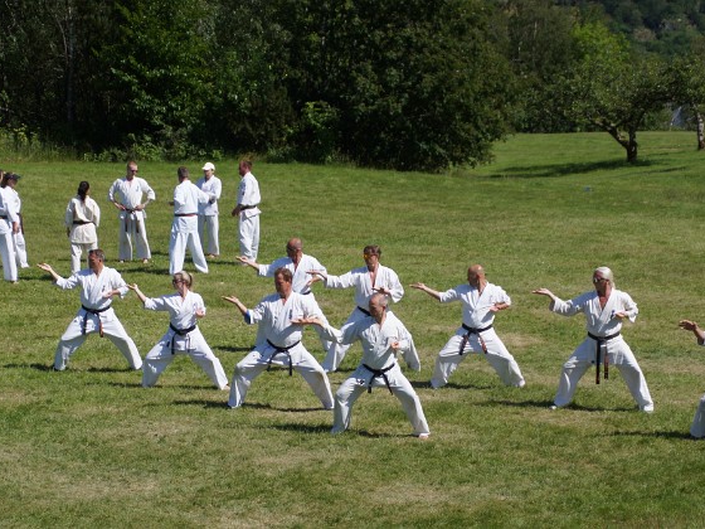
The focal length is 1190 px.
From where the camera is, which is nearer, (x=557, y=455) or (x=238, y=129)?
(x=557, y=455)

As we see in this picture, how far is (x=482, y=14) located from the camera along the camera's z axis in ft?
177

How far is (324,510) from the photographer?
13.3 m

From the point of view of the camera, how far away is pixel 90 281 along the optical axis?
18.9 meters

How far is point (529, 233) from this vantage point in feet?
114

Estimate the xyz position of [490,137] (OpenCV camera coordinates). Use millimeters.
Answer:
(6281, -5766, 54461)

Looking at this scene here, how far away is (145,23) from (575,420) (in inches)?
1520

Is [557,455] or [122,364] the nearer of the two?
[557,455]

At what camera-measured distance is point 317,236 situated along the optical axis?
3415 centimetres

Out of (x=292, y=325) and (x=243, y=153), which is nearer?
(x=292, y=325)

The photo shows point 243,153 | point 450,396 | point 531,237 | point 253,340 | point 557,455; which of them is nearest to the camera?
point 557,455

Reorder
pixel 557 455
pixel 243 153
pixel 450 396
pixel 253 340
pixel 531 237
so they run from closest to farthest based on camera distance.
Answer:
pixel 557 455, pixel 450 396, pixel 253 340, pixel 531 237, pixel 243 153

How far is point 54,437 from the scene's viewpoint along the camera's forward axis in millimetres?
15803

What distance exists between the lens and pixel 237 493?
45.2 feet

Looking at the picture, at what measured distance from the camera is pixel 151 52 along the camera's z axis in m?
51.4

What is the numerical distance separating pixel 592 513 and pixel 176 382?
782 cm

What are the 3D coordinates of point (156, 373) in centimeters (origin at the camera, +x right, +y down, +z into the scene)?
(-296, 165, 1805)

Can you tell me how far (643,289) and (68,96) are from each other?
114ft

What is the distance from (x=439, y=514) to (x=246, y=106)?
4048cm

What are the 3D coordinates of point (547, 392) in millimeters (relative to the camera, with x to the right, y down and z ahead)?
(2942, 1933, 18088)

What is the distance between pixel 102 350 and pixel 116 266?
315 inches

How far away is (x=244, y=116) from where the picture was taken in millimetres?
52368

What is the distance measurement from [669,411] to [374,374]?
4524mm
